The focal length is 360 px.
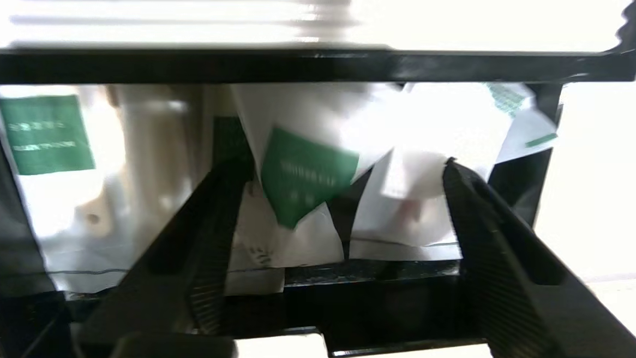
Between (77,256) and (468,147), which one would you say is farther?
(77,256)

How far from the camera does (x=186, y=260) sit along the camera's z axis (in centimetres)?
7.8

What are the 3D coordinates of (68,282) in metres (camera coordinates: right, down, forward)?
(-0.110, 0.046, 0.152)

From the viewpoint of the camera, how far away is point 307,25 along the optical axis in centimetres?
8.8

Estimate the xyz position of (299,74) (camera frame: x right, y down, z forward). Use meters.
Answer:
(-0.005, -0.026, 0.089)

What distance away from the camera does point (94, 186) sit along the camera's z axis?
5.35 inches

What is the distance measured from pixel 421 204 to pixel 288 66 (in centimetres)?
7.1

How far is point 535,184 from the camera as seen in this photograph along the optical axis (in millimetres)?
131

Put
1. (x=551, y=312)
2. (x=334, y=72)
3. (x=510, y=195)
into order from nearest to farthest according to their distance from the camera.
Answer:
(x=551, y=312)
(x=334, y=72)
(x=510, y=195)

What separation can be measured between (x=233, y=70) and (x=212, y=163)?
54 mm

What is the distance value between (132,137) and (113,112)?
0.035ft

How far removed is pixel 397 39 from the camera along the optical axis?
9.1cm

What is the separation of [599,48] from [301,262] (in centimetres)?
11.8

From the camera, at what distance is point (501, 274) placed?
0.275ft

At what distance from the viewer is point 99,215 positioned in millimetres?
140

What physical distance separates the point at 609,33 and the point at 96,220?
184 millimetres

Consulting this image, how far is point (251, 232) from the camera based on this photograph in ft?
0.45

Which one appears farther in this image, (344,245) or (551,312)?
(344,245)

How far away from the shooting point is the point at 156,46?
0.08 m

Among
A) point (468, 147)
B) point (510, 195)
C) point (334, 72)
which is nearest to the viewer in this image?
point (334, 72)

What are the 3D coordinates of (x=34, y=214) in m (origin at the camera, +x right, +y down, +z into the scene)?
(-0.112, 0.014, 0.137)

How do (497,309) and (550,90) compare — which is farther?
(550,90)

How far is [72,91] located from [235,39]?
0.246ft
